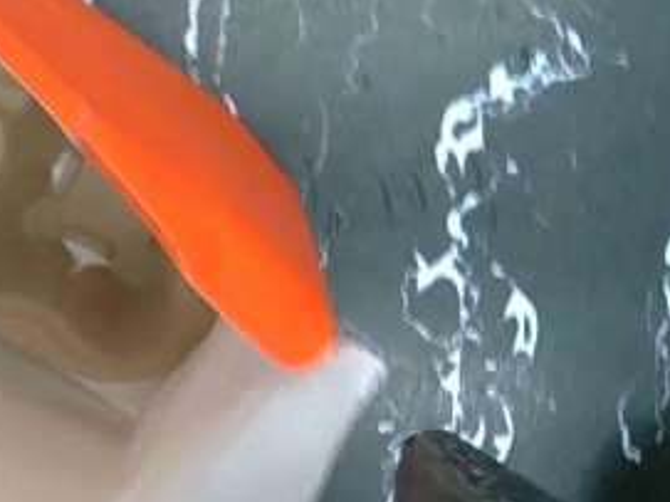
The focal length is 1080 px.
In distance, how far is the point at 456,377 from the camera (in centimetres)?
42.5

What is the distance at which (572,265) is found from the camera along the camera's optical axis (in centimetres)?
42.0

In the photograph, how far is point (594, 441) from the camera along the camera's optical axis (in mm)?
433

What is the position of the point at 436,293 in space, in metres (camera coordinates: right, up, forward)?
(0.036, -0.017, 0.418)

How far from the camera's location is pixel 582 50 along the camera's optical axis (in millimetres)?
407

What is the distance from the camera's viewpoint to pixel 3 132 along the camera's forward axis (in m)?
0.34

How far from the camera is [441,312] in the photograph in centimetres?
42.0

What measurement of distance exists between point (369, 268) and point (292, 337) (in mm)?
260

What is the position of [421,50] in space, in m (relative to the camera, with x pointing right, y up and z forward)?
(0.029, 0.072, 0.403)

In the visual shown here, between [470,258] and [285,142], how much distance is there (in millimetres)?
82

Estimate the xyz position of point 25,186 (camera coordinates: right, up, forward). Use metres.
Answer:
(-0.103, 0.022, 0.348)

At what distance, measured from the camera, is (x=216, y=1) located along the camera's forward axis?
394mm

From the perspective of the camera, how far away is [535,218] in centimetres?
41.6

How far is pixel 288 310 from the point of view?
0.511ft
